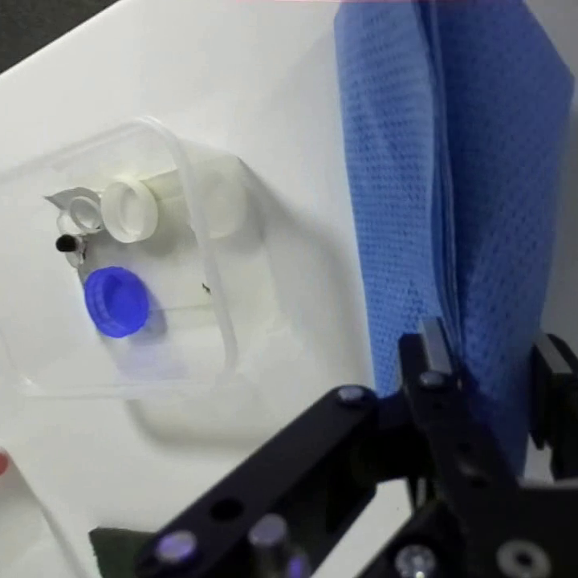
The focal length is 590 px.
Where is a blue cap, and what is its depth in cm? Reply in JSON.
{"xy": [118, 303], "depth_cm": 30.7}
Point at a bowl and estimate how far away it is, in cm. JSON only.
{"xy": [32, 321], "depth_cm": 36.5}
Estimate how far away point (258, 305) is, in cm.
28.5
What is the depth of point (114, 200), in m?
0.289
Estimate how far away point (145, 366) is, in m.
0.331
